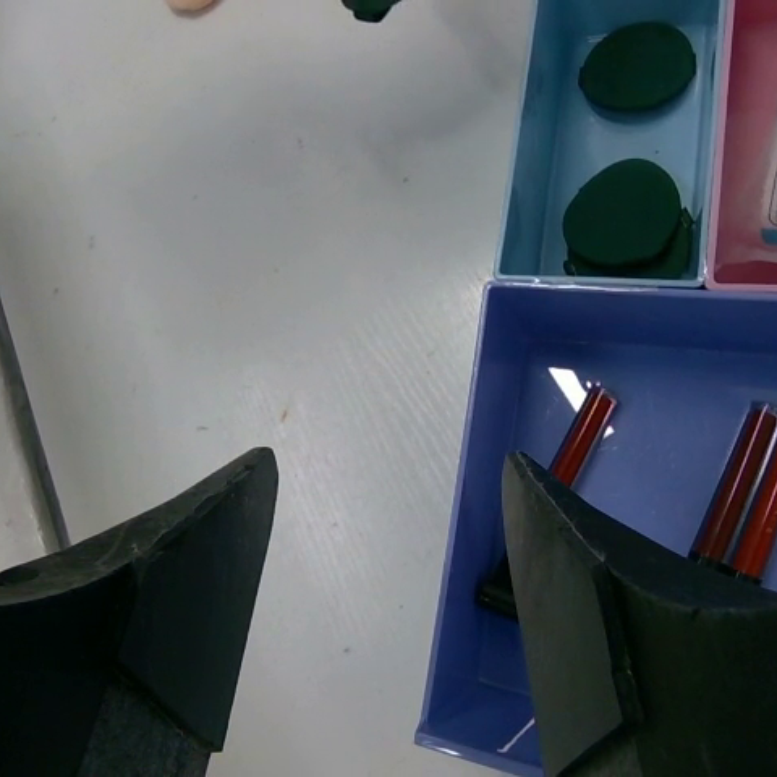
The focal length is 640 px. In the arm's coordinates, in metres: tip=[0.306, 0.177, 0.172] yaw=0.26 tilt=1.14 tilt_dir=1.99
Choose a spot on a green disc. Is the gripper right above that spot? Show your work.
Green disc: at (640, 65)
Where the gripper would land: (474, 494)
Error right in the picture ~ 0.074 m
Error up in the picture ~ 0.205 m
Picture right, in the arm's axes = (cos(yaw), sin(yaw)) = (cos(0.26), sin(0.26)) = (0.966, 0.257)
Picture up, in the arm's axes = (-sin(yaw), cos(yaw)) = (-0.257, 0.966)
Move = error right * picture right + error up * picture up = 0.074 * (0.966, 0.257) + 0.205 * (-0.257, 0.966) = (0.019, 0.217) m
New position = tip + move = (0.306, 0.177) + (0.019, 0.217) = (0.325, 0.394) m
Distance to move = sqrt(0.019**2 + 0.217**2) = 0.218 m
Lined up (within 0.02 m)? 0.218 >= 0.02, so no
